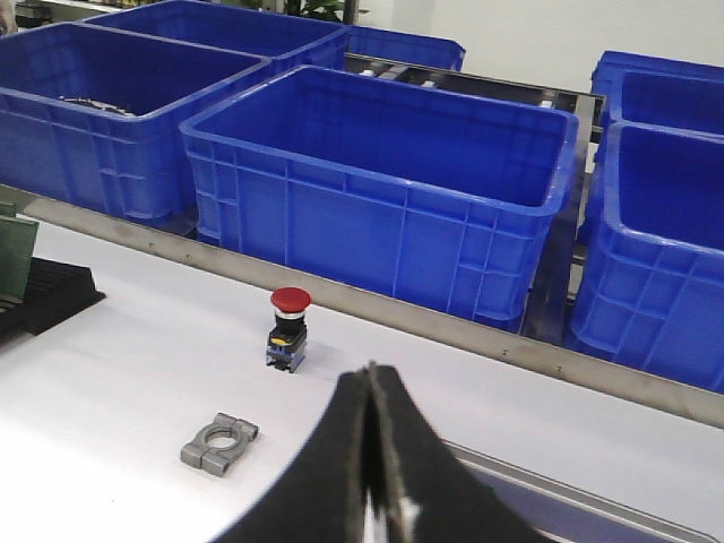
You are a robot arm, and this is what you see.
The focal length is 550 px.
Query: is the spot at pixel (675, 233) behind the spot at pixel (514, 375) depth-wise
Reply YES or NO.
Result: YES.
Query: I'd like the distance from the camera to the spot at pixel (579, 337). Use cm. Just the number.
Result: 54.9
Query: Pick the farther one: the spot at pixel (348, 274) or the spot at pixel (49, 413).
Result: spot at pixel (348, 274)
Query: Could you work out the distance between the spot at pixel (317, 395) and the spot at pixel (675, 233) in cm? Just the number.
Result: 52.7
